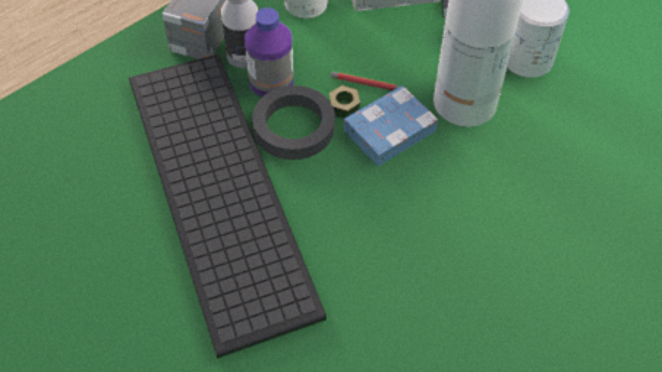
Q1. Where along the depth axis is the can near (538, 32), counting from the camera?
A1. 1144 mm.

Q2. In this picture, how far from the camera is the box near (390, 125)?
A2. 1138 mm.

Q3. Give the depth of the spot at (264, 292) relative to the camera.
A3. 1010 mm.

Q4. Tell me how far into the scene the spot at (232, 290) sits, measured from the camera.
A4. 1012 mm.

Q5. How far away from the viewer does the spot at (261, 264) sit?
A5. 1031 mm.

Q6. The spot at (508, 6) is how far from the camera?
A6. 992 mm.

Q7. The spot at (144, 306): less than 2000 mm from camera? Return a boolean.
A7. True

